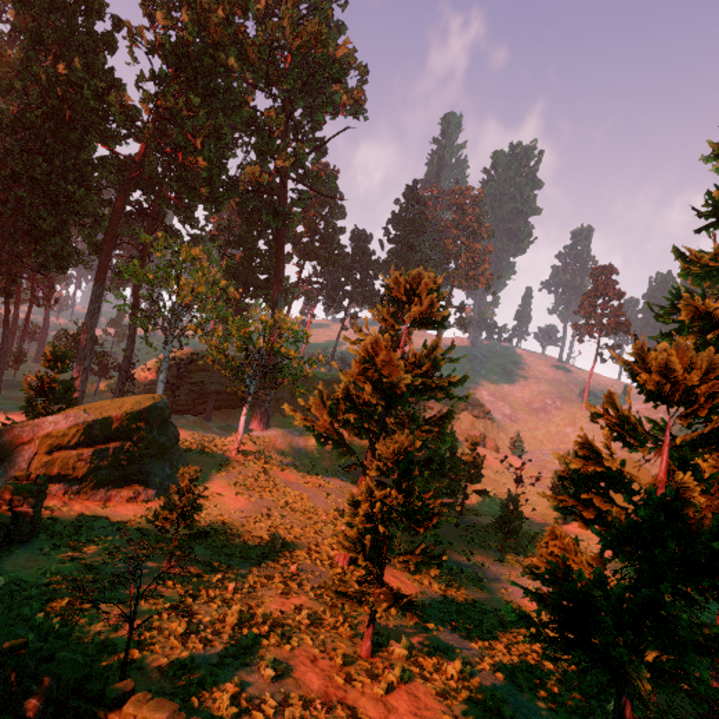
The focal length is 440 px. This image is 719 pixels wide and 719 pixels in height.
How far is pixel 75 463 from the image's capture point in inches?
750

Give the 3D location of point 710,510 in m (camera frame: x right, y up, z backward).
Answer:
(5.55, -2.42, -7.29)

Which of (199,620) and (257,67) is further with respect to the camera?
(257,67)

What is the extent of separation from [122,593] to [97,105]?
36.8 m

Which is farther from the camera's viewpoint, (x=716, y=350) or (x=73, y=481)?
(x=73, y=481)

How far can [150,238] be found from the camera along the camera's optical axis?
115ft

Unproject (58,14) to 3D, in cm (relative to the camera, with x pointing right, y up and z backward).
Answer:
(-2250, 2567, -3251)

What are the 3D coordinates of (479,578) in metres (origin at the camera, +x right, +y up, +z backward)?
(6.19, -11.50, -23.22)

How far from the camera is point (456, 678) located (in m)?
12.0

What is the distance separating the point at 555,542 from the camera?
30.1 ft

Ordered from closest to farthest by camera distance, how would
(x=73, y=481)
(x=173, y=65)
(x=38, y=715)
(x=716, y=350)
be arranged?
(x=38, y=715) → (x=716, y=350) → (x=73, y=481) → (x=173, y=65)

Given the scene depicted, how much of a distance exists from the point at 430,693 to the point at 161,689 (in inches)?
254

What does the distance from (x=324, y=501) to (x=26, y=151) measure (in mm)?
31121

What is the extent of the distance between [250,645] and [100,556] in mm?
7248

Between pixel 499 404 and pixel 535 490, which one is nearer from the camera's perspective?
pixel 535 490

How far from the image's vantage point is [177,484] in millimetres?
22743

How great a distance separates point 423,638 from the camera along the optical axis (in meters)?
14.1

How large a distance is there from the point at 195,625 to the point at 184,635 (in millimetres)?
338

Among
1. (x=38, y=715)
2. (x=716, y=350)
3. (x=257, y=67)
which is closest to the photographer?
(x=38, y=715)

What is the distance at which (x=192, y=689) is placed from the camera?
9064 millimetres

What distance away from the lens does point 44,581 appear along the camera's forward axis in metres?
12.5

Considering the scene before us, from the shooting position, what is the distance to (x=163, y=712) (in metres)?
6.98

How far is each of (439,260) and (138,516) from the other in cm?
6732
